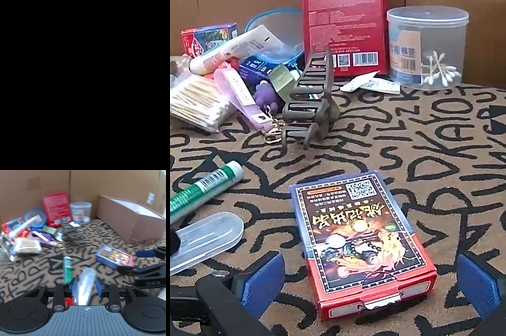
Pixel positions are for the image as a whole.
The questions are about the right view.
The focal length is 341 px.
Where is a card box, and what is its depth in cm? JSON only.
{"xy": [359, 240], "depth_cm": 17.5}
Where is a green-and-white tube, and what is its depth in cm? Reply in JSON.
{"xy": [200, 190], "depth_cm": 21.7}
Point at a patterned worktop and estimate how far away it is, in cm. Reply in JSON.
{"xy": [454, 153], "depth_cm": 27.6}
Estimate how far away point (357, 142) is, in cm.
29.0
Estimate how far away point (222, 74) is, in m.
0.329
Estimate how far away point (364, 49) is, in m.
0.377
